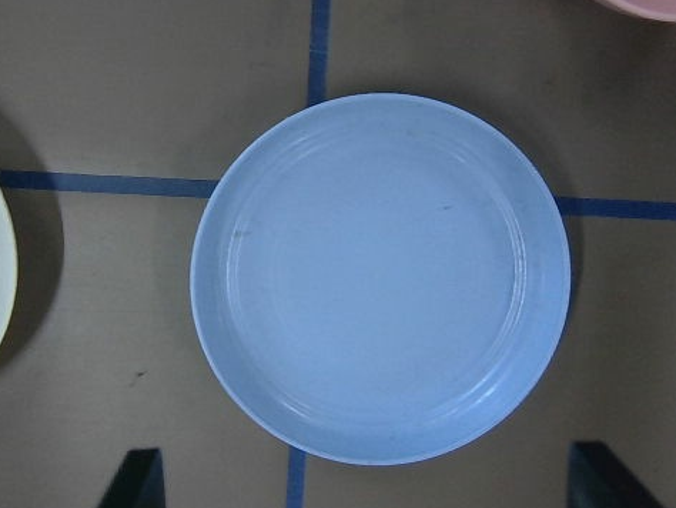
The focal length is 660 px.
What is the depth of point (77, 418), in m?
0.382
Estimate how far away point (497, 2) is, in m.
0.344
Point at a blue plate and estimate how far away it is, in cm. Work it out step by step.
Position in the image: (381, 277)
Edge pixels: (191, 278), (569, 278)
Span in pixels = 569 − 191 = 378 px
Physical span ≈ 20.2 cm
Depth = focal length × physical span / span in pixels = 660 × 20.2 / 378 = 35.3 cm
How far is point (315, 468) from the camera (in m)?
0.384
